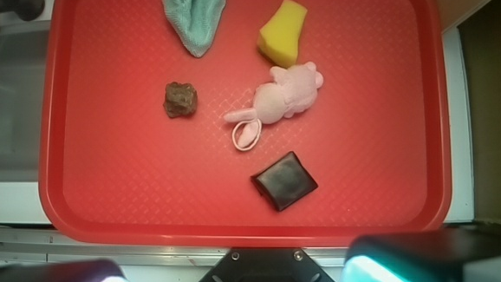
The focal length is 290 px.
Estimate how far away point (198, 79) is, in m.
0.286
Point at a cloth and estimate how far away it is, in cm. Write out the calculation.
Location: (195, 8)
Edges: (163, 7), (220, 14)
Size in pixels = √((220 − 163)² + (14 − 7)²) = 57 px
True size ≈ 5.6 cm
Distance from the camera = focal length × true size / size in pixels = 290 × 5.6 / 57 = 28.5 cm
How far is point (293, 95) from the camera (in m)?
0.258
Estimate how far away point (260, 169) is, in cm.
28.3
